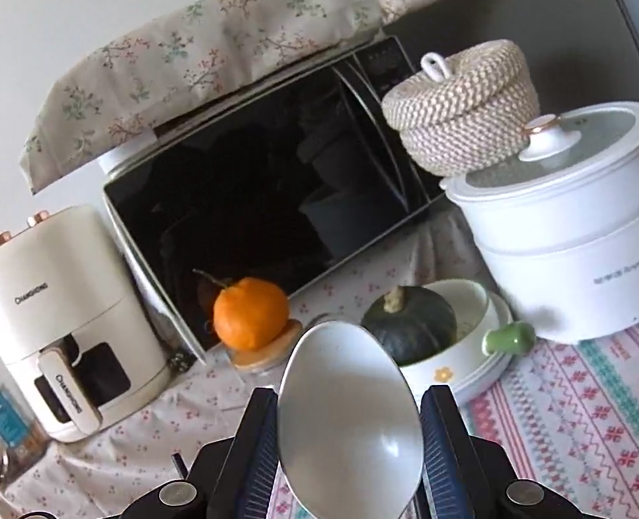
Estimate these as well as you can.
The estimated depth of point (295, 240) from the camera is 641 mm.
Between the white spoon at (351, 438) and the white electric pot at (569, 245), the distance is 338 mm.
The straight-line distance between the green squash at (417, 324) and point (150, 298) is 390 mm.
The camera depth at the green squash at (417, 324) is 460 mm.
The distance of point (330, 342) from point (35, 131) is about 489 mm.
Along the camera's viewing axis, the white electric pot at (569, 245) is 383 mm out.
